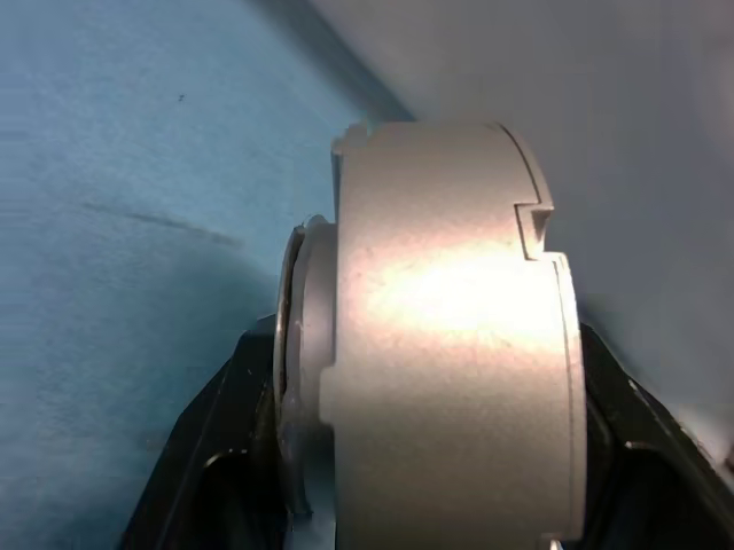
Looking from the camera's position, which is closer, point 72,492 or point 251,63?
point 72,492

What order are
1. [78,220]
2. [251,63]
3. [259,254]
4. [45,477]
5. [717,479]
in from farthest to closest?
[251,63]
[259,254]
[78,220]
[45,477]
[717,479]

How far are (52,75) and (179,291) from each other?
76mm

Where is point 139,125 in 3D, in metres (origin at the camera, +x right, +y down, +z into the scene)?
(-0.073, -0.050, 0.146)

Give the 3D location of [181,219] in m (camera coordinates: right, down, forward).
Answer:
(-0.056, -0.018, 0.137)

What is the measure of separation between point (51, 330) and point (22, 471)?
0.091 ft

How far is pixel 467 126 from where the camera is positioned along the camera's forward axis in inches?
3.15

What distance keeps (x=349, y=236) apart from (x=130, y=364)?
2.62 inches

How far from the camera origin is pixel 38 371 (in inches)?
3.40

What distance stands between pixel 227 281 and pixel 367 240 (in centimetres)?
8.6

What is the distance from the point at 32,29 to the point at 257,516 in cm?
15.4

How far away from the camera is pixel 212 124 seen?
6.96 inches

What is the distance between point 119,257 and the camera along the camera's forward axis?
0.374ft

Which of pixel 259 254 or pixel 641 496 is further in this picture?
pixel 259 254

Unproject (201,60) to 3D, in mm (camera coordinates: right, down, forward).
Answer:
(-72, -96, 196)

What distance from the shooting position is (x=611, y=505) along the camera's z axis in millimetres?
63

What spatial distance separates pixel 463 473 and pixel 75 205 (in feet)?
0.364

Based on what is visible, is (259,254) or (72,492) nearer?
(72,492)

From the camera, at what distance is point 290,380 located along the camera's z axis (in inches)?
2.60

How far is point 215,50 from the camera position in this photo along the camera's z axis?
210 millimetres

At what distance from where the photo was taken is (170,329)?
114 millimetres

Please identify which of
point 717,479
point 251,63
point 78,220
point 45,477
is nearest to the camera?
point 717,479

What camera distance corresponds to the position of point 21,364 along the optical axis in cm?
8.5
